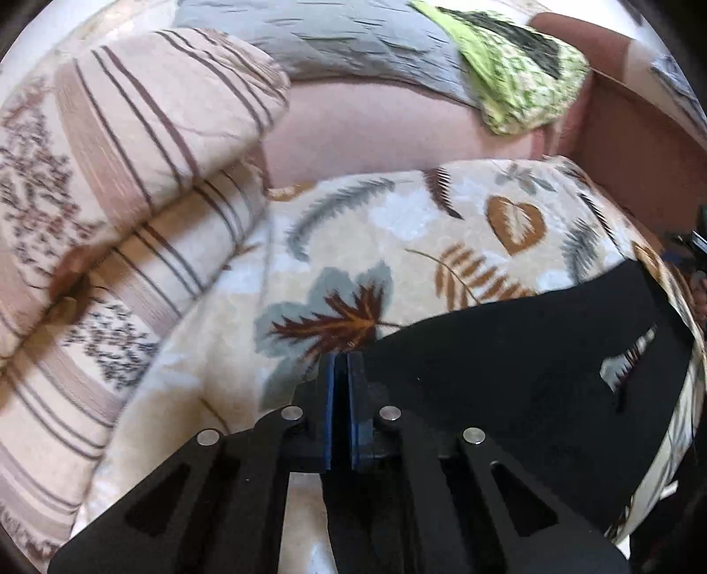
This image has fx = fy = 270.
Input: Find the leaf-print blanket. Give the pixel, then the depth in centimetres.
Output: (x=398, y=230), 32 centimetres
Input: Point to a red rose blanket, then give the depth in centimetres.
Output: Can't see any red rose blanket.
